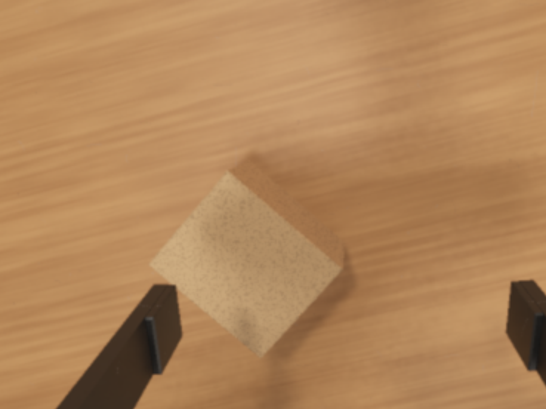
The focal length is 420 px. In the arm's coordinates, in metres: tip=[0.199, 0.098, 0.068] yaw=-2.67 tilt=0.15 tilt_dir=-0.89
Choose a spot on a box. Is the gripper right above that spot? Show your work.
Box: pixel (250, 257)
Going straight down, the gripper lands at: (347, 225)
Error right in the picture: about -0.041 m
Error up in the picture: about -0.004 m
Picture right, in the arm's axes = (cos(yaw), sin(yaw)) = (cos(-2.67), sin(-2.67)) = (-0.891, -0.454)
Picture up, in the arm's axes = (-sin(yaw), cos(yaw)) = (0.454, -0.891)
Move = error right * picture right + error up * picture up = -0.041 * (-0.891, -0.454) + (-0.004) * (0.454, -0.891) = (0.035, 0.022) m
Target = tip + move = (0.199, 0.098) + (0.035, 0.022) = (0.234, 0.120) m
Length of the move = sqrt(0.035^2 + 0.022^2) = 0.041 m
Lined up (within 0.02 m)? 0.041 >= 0.02, so no
